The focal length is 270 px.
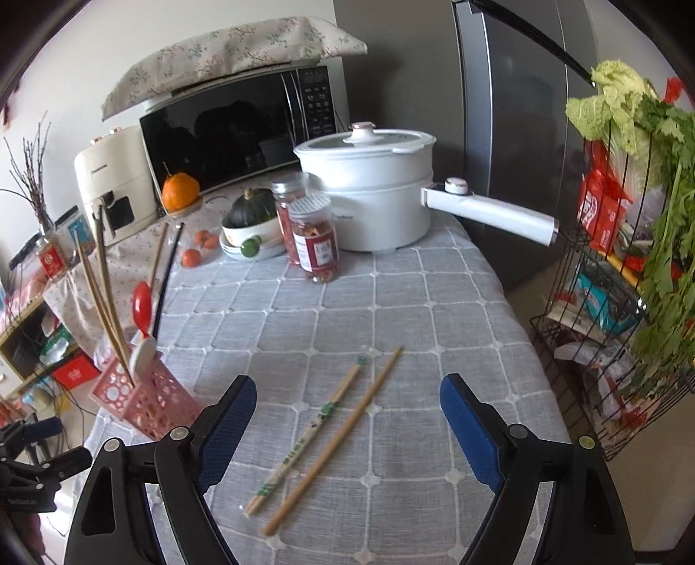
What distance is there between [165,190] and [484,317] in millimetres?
570

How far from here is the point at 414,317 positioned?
0.323 metres

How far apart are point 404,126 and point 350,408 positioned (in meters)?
0.679

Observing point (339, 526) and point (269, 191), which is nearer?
point (339, 526)

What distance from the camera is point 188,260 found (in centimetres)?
47.3

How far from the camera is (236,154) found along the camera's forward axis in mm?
499

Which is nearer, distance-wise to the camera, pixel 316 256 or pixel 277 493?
pixel 277 493

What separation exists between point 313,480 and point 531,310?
0.761 metres

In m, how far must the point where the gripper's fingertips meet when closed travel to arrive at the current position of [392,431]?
0.128

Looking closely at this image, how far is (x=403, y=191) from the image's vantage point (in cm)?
35.5

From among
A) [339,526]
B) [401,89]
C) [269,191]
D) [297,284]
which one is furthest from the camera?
[401,89]

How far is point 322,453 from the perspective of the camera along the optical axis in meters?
0.212

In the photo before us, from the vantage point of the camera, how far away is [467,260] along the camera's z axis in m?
0.395

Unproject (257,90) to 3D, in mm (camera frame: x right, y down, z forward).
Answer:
(-202, -472, 418)

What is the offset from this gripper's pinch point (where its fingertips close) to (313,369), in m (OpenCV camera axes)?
(-0.041, 0.033, 0.156)

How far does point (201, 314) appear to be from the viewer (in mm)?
374

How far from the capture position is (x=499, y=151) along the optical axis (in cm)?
40.6

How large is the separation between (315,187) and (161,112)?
422 mm

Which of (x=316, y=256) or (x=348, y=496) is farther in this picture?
(x=316, y=256)

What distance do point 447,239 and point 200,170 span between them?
21.43 inches

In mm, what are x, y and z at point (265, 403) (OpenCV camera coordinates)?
(-88, 102, 259)

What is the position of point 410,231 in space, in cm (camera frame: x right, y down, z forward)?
(9.7, -11.9, 41.0)

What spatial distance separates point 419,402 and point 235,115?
0.633m

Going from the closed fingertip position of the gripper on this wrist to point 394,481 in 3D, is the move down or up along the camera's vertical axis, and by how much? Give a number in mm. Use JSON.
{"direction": "down", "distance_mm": 109}

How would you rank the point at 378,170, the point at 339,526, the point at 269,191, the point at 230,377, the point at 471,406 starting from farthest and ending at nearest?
the point at 269,191 → the point at 378,170 → the point at 230,377 → the point at 339,526 → the point at 471,406

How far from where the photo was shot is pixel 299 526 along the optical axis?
16.2 cm

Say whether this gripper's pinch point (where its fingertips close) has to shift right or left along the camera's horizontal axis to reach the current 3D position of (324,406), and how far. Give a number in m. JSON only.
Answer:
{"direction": "left", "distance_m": 0.025}
